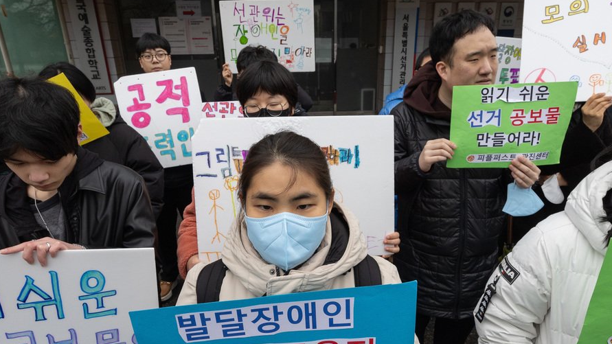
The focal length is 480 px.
To pick up the light blue surgical mask at (286, 237), how wide is it across? Answer: approx. 144 millimeters
Tell me the distance between the camera and the light blue surgical mask at (286, 237). Answer: approx. 907 millimeters
